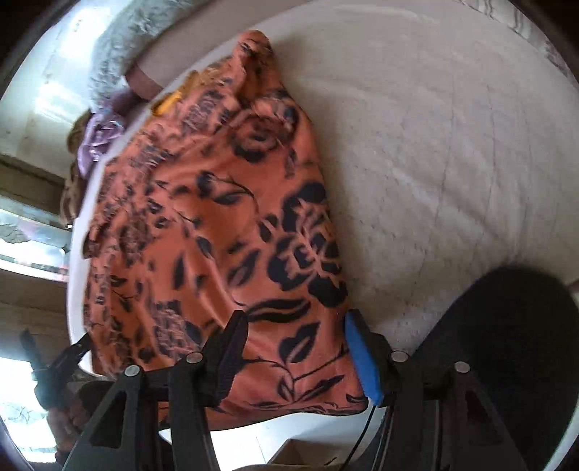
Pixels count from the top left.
For the surface at (116,291) and the surface at (409,267), which is farther from the camera?
A. the surface at (409,267)
B. the surface at (116,291)
-> B
depth from camera for the surface at (129,283)
A. 14.2 cm
B. 29.8 cm
C. 43.2 cm
D. 20.6 cm
-> D
Does the surface at (165,358) or the surface at (364,135) sit farther from the camera?
A. the surface at (165,358)
B. the surface at (364,135)
-> A
Find the depth of the surface at (305,330).
A. 12.1 cm
B. 5.7 cm
C. 8.3 cm
-> A
